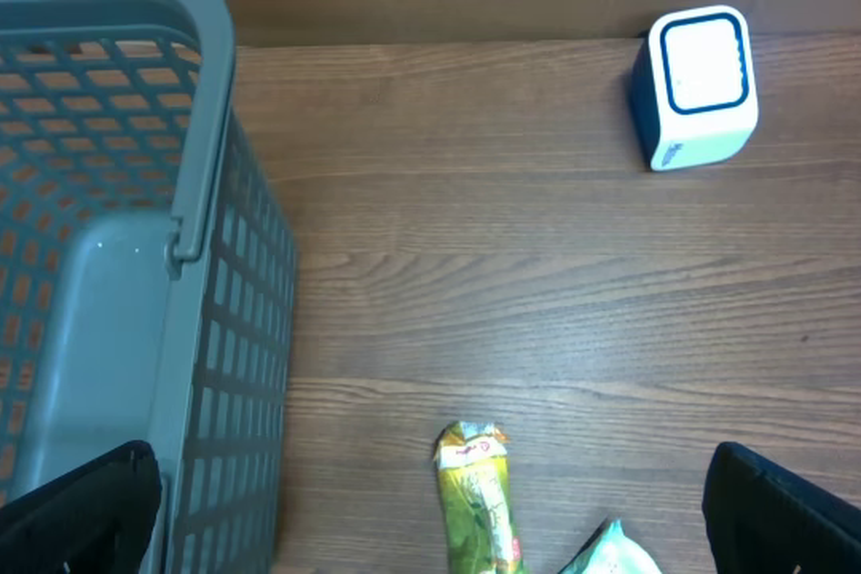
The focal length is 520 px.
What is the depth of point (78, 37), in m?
0.298
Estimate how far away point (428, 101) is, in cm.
56.6
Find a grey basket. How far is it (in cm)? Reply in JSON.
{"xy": [104, 249], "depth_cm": 52.9}
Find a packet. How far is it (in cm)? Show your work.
Pixel: (482, 539)
Edges: (443, 504), (509, 495)
Apparent size = sqrt((509 - 443)^2 + (504 - 495)^2) = 67 px
Actual size: about 5.7 cm
Depth = focal length * actual size / apparent size = 520 * 5.7 / 67 = 44.2 cm
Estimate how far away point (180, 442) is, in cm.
20.7
